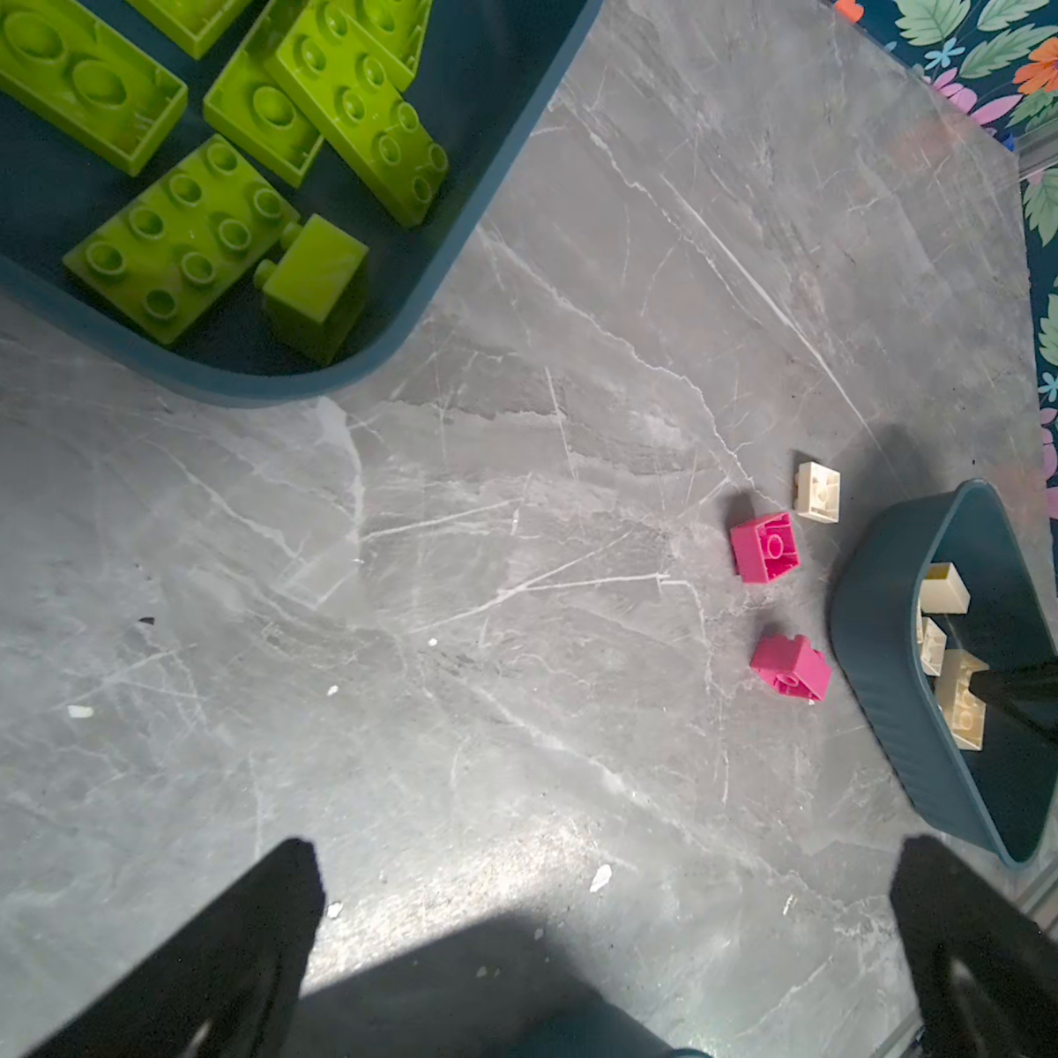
Query: How long is it, the green lego located at (x=181, y=244)? Measure in centimeters. Number only.
Result: 6.2
Query: What is the distance between the camera and the square green brick located at (x=316, y=284)? Measure in centimeters. Number only.
Result: 19.0
Query: Say the depth of the green lego located at (x=181, y=244). Measure in centimeters. Number only.
Result: 18.8
Query: Estimate the true distance between the green lego located at (x=181, y=244) and the square green brick located at (x=316, y=284). Measure in centimeters. Number only.
Result: 4.3
